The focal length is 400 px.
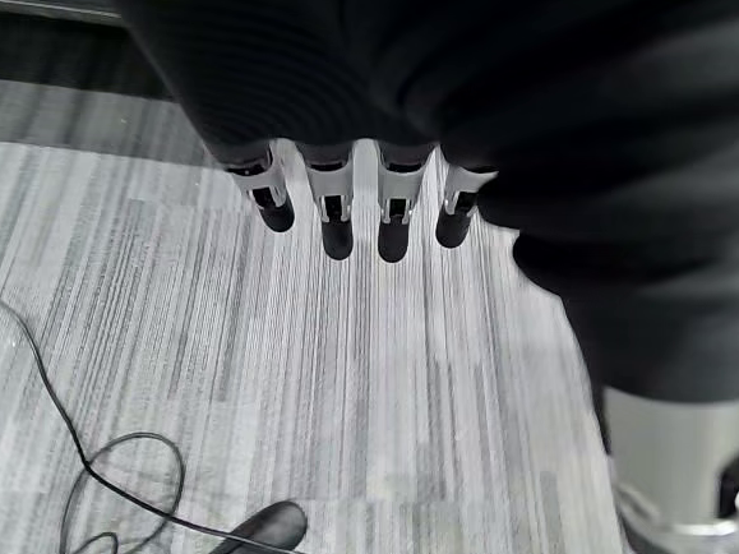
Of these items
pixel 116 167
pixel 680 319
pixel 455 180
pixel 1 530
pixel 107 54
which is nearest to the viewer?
pixel 680 319

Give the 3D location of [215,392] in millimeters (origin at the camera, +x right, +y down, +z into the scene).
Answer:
(-232, 173, 592)

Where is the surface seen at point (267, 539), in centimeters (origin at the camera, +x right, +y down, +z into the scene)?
(-13.5, 34.5, 50.4)

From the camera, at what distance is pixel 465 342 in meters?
0.69

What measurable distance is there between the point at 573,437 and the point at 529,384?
0.351 ft

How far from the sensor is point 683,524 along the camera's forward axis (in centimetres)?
10.0

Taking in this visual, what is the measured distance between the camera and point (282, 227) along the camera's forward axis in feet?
0.61

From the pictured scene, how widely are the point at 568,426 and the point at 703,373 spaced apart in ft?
2.23

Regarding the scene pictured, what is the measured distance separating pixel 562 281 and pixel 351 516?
580mm

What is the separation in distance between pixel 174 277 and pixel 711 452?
0.71m

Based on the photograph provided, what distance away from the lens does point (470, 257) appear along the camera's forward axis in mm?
773

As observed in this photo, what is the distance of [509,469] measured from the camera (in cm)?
60.1

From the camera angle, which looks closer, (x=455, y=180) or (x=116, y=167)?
(x=455, y=180)

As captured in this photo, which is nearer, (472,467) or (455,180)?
(455,180)

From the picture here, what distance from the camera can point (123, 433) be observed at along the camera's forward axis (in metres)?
0.55

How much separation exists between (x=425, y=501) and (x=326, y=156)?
1.910 feet

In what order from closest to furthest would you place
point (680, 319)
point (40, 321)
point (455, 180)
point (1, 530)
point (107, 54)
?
point (680, 319) → point (455, 180) → point (1, 530) → point (40, 321) → point (107, 54)

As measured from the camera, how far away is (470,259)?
77.0 cm

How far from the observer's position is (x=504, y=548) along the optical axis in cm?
55.0

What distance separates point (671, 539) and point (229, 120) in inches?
6.15

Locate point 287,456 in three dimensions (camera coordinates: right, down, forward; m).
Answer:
(-0.119, 0.261, 0.565)

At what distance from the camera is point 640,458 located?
0.291 ft

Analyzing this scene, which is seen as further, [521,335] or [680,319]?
[521,335]
